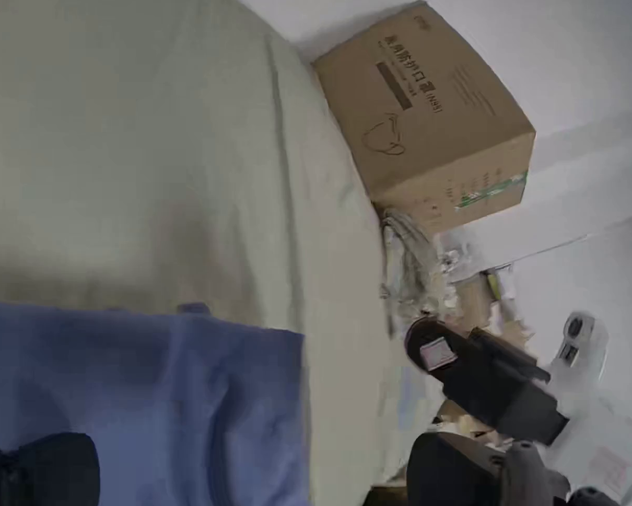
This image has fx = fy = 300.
Input: please estimate depth for the spot at (176, 239)
[cm]
Output: Depth: 20.6 centimeters.
Input: Seen from the camera, which is farther off, the spot at (245, 197) or the spot at (373, 190)?
Output: The spot at (373, 190), it's more distant.
Input: I'd like the distance from the camera to the spot at (104, 213). [cm]
Output: 15.9 centimeters or so.
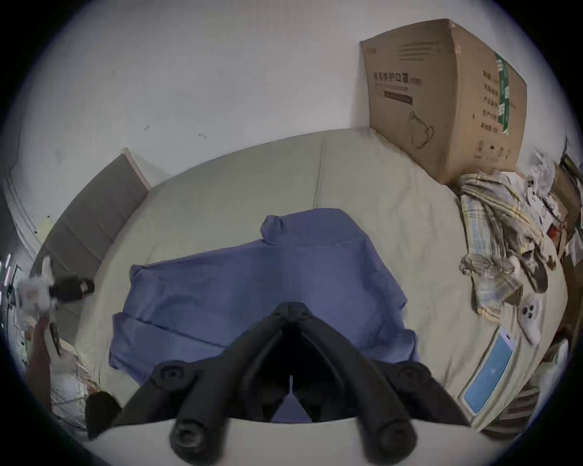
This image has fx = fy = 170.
Input: please estimate depth for the spot at (245, 167)
[cm]
Output: Depth: 65.4 centimeters.
Input: Seen from the camera, which is farther off, the spot at (320, 180) or the spot at (291, 131)?
Output: The spot at (291, 131), it's more distant.
Input: I'd like the distance from the camera to the spot at (206, 309). [cm]
Output: 27.6 centimeters or so.
